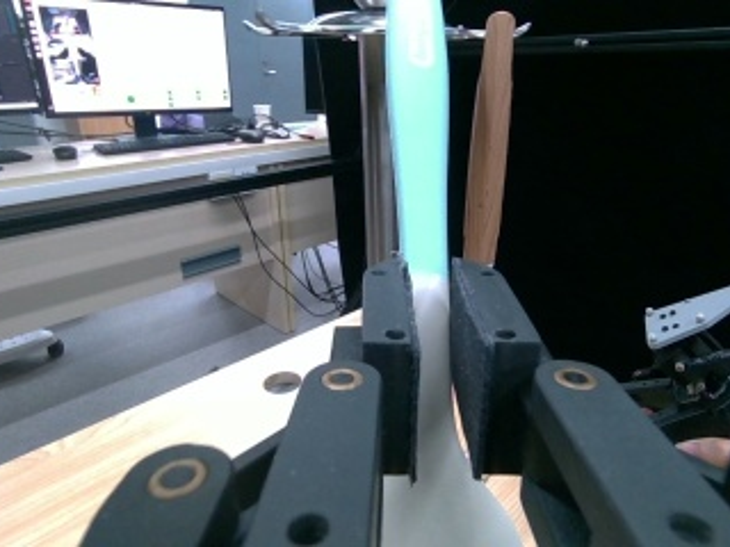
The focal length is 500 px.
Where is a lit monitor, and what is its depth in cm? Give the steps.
Pixel: (133, 53)
Edges: (37, 68), (226, 68)
Apparent size = 226 − 37 = 189 px
Real size ≈ 60.1 cm
Distance from the camera = focal length × real size / apparent size = 500 × 60.1 / 189 = 159.0 cm
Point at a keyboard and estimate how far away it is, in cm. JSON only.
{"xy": [160, 142], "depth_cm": 166.0}
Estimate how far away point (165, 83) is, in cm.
171.9
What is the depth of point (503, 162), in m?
0.244
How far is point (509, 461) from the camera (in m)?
0.082
